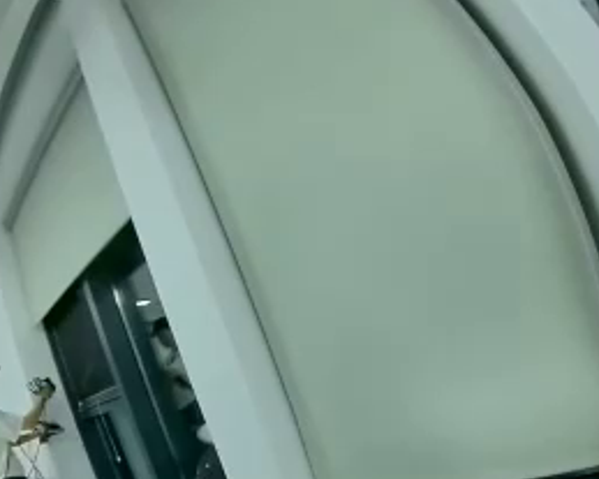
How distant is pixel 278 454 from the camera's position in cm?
70.7

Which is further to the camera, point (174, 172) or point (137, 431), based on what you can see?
point (137, 431)

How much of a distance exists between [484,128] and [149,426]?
1.574 m

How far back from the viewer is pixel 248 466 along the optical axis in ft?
2.362

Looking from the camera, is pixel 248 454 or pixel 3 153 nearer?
pixel 248 454

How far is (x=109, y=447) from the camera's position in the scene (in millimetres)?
1581

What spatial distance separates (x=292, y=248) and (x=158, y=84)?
0.710m

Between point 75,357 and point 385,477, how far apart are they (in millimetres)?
1774

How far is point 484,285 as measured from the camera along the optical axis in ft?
2.034

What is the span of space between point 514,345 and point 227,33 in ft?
3.246

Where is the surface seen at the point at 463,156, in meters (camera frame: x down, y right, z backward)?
(-0.159, 0.296, -0.656)

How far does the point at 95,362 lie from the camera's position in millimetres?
1505

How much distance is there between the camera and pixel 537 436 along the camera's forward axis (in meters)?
0.531

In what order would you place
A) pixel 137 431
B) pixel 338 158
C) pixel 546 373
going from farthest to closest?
pixel 137 431, pixel 338 158, pixel 546 373

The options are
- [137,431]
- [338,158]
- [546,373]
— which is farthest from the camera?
[137,431]

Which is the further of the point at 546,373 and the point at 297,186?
the point at 297,186

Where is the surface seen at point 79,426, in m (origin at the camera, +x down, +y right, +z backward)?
(1.070, -1.315, -1.608)

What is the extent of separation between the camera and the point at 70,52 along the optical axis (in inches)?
51.39

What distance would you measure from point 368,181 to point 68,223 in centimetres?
139.3

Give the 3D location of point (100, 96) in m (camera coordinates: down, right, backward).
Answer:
(-0.507, -0.613, -1.058)

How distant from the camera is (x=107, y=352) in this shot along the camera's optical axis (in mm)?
1352

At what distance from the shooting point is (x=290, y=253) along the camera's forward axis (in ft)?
2.708

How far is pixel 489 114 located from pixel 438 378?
0.489 metres
